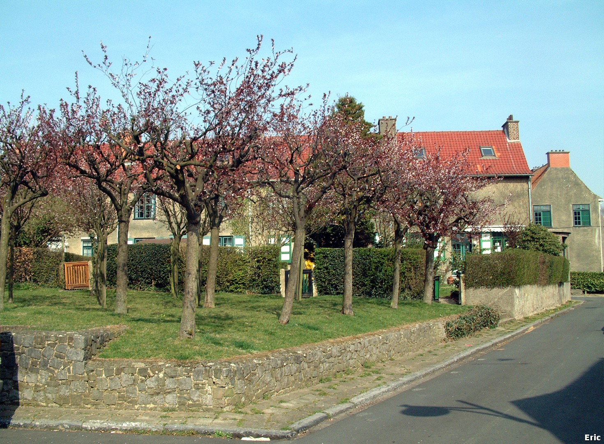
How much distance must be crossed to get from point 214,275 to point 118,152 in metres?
4.46

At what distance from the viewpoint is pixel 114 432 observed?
7.61 metres

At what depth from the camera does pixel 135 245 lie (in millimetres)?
27203

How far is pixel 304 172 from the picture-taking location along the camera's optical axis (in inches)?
549

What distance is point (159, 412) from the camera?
815 cm

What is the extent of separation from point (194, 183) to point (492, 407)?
264 inches

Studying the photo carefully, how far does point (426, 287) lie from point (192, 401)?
13640 millimetres

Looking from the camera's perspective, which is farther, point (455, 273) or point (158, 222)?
point (158, 222)

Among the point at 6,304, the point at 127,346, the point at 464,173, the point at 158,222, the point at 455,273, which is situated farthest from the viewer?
the point at 158,222

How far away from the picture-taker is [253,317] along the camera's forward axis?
13453 mm

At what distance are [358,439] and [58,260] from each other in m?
23.4

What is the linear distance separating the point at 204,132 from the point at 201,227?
10137 mm

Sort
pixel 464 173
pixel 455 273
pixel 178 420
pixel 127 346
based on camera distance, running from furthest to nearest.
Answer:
pixel 455 273, pixel 464 173, pixel 127 346, pixel 178 420

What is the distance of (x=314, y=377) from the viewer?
33.9 ft

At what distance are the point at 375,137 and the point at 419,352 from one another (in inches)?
298

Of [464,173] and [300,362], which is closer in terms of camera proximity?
[300,362]

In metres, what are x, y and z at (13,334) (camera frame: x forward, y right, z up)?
(9.25, -4.76, -1.85)

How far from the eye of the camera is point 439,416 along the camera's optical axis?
806 cm

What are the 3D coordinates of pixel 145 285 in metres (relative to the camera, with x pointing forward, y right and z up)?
(26.64, -7.46, -3.00)

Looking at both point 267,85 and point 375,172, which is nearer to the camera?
point 267,85

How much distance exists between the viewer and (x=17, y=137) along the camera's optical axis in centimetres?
1427

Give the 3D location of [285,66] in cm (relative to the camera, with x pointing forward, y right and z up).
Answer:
(1177, -35, 326)

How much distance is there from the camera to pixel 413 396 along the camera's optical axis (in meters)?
9.78
